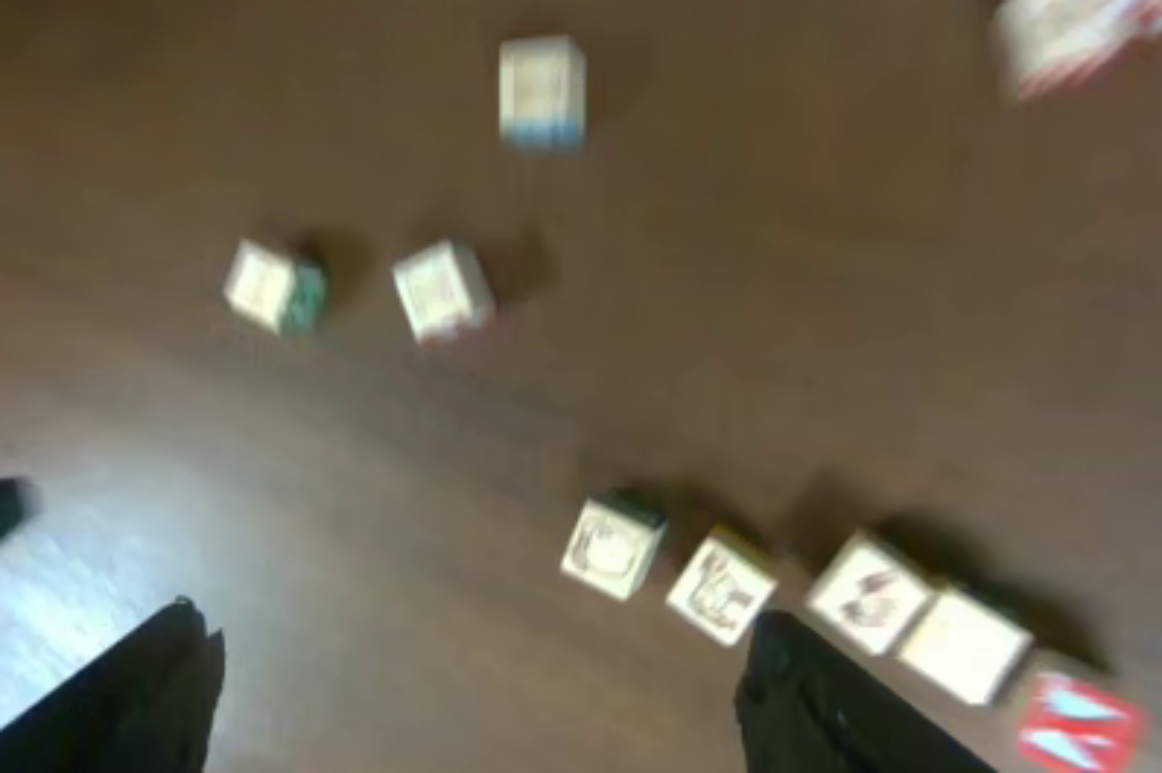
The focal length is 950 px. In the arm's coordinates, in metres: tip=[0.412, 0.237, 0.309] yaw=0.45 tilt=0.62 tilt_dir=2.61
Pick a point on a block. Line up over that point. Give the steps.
Block: at (544, 62)
Where the gripper would land: (759, 449)
Gap right in the image ≈ -0.081 m
Gap up in the image ≈ 0.160 m
Image right, in the arm's axes = (cos(yaw), sin(yaw)) = (cos(0.45), sin(0.45)) = (0.900, 0.435)
Image up, in the arm's axes = (-sin(yaw), cos(yaw)) = (-0.435, 0.900)
Move = gap right * image right + gap up * image up = -0.081 * (0.900, 0.435) + 0.160 * (-0.435, 0.900) = (-0.143, 0.109) m
Goal = tip + move = (0.412, 0.237) + (-0.143, 0.109) = (0.269, 0.346) m
Distance to move = sqrt((-0.143)^2 + 0.109^2) = 0.180 m
Already lined up (within 0.02 m)? 0.180 >= 0.02, so no
